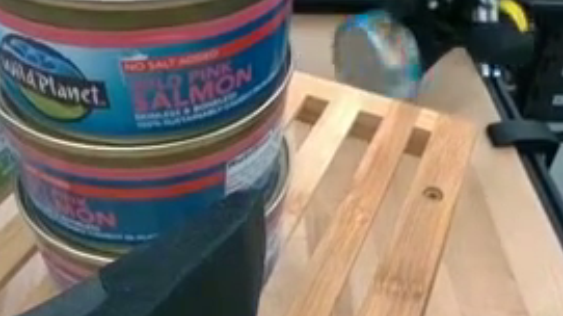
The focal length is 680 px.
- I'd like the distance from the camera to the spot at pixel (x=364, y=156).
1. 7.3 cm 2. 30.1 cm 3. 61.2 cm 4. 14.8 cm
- 2
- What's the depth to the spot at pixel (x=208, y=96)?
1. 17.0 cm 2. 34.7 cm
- 1
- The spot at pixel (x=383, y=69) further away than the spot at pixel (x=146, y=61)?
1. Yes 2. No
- 1
